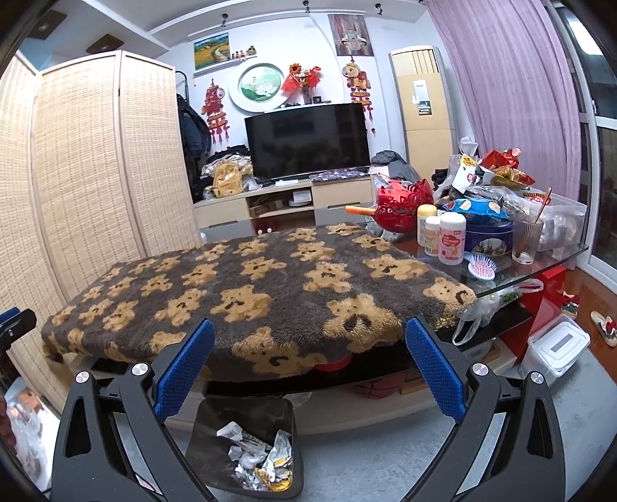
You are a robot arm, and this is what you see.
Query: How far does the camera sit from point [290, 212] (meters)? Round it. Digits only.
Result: 1.92
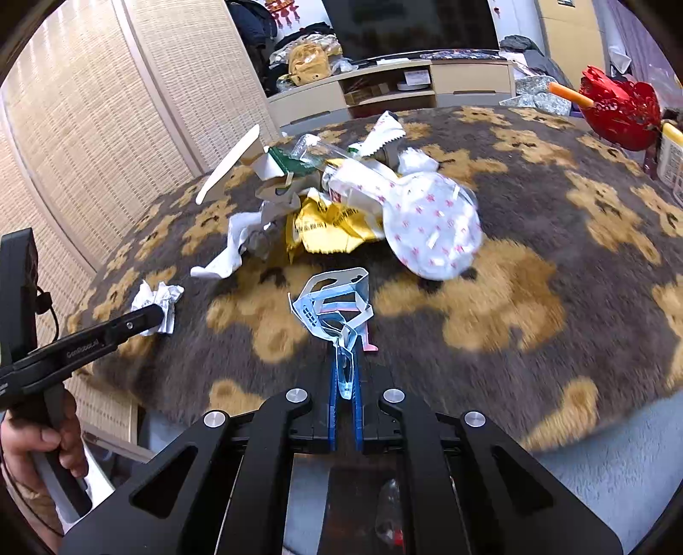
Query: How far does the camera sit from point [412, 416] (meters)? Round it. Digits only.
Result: 0.06
